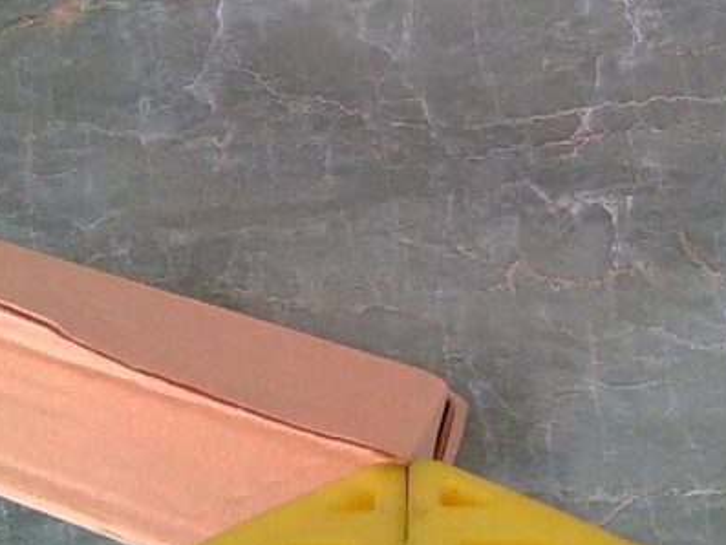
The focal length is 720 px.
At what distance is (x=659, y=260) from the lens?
22.1 cm

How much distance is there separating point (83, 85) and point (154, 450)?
0.187 metres

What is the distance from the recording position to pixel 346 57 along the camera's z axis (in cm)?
24.9

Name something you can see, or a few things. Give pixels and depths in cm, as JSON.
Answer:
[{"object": "counter", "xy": [582, 68], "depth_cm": 23.5}, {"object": "box", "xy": [52, 379], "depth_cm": 12.4}]

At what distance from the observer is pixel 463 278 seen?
23.0 centimetres

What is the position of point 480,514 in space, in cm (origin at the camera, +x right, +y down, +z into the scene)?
(1.3, 2.6, 7.7)

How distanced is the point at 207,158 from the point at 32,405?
140mm

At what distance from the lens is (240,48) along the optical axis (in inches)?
10.08

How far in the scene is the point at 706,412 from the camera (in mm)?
212

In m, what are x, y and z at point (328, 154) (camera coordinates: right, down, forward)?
(-0.012, -0.041, 0.244)

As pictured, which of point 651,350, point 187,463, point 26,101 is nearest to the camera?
point 187,463

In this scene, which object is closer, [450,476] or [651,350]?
[450,476]

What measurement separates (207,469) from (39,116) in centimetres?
19.5

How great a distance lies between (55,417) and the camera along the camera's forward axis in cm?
12.5

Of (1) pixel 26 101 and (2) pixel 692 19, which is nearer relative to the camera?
(2) pixel 692 19

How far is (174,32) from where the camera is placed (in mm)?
262

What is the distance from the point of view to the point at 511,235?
0.229 m

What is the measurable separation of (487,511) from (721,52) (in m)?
0.209
